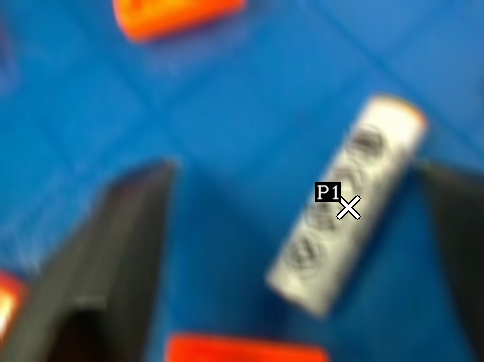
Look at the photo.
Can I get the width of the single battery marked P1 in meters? 0.014 m
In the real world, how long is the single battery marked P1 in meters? 0.050 m
